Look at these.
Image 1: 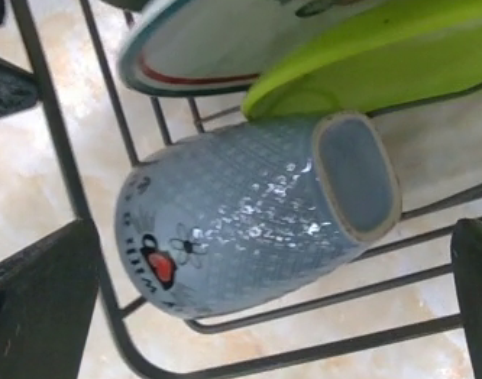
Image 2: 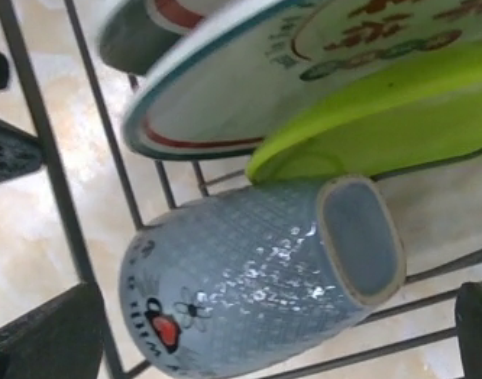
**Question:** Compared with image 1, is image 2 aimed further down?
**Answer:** No.

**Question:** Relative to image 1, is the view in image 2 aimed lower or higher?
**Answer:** Higher.

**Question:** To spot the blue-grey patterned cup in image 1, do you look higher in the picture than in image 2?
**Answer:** Yes.

